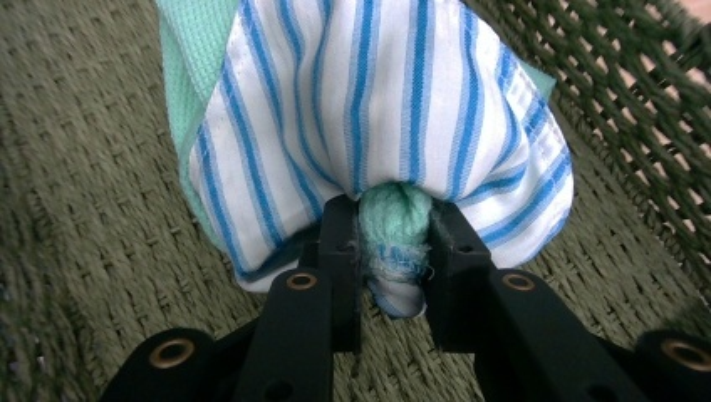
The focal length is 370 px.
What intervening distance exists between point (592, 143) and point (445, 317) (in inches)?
6.15

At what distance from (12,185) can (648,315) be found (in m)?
0.30

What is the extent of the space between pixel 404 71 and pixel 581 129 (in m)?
0.15

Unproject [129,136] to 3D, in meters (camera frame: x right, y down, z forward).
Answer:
(-0.111, -0.032, 0.178)

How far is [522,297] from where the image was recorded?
66 millimetres

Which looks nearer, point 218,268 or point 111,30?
point 218,268

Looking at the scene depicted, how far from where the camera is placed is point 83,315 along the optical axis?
15.7 centimetres

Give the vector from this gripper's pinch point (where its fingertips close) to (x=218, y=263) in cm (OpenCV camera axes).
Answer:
(-7.1, 2.1, 5.1)

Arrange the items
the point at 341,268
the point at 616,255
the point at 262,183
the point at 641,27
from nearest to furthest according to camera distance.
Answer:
the point at 341,268 < the point at 262,183 < the point at 641,27 < the point at 616,255

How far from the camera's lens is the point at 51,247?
0.536ft

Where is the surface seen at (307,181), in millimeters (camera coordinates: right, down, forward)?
(-13, -5, 100)

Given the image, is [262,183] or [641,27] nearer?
[262,183]

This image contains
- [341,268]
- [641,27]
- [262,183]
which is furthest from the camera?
[641,27]

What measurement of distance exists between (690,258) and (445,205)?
152 mm

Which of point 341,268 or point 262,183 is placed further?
point 262,183

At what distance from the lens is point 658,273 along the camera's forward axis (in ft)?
0.56

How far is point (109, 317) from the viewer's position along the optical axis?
157 mm

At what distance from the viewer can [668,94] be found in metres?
0.14

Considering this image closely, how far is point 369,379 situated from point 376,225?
10.0cm

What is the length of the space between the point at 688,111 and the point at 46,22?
0.30 metres

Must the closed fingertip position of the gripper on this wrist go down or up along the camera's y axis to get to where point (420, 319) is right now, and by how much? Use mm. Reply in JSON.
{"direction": "down", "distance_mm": 46}

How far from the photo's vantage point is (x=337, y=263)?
0.08 m

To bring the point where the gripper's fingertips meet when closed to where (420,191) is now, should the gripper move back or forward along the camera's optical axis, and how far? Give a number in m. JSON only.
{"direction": "back", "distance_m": 0.022}

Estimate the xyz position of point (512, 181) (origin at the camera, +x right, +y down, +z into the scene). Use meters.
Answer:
(0.042, -0.005, 0.098)

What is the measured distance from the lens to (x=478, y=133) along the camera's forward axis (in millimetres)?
86

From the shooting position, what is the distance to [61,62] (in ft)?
0.61

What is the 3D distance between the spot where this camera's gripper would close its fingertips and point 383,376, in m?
0.08
